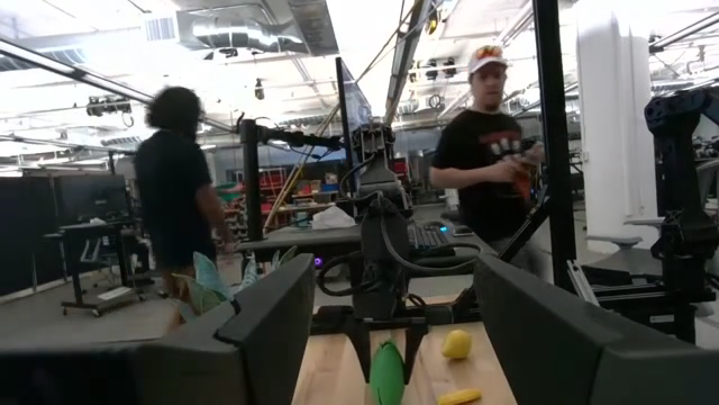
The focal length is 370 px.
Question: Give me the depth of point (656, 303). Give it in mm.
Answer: 672 mm

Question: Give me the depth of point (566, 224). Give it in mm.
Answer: 672 mm

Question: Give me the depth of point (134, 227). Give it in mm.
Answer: 3480 mm

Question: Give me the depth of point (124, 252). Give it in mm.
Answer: 3451 mm

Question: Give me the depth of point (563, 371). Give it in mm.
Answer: 66 mm

